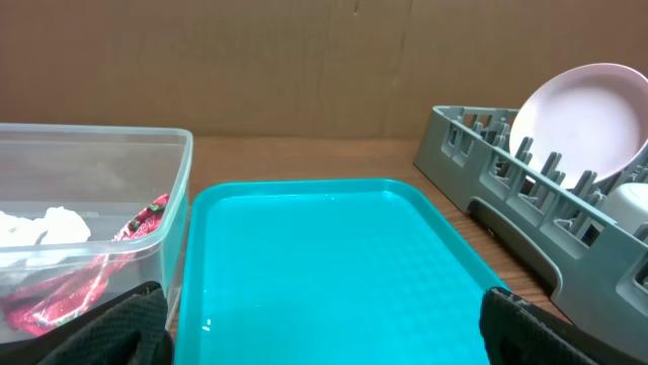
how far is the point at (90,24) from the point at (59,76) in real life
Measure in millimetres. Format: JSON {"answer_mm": 97}
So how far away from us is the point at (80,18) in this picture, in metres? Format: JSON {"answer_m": 0.465}
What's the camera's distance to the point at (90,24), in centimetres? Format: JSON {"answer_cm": 47.0}
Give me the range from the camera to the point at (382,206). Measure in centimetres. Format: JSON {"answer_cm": 44.7}
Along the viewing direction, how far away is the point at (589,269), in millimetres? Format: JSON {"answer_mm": 299}
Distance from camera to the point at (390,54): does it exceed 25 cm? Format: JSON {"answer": true}
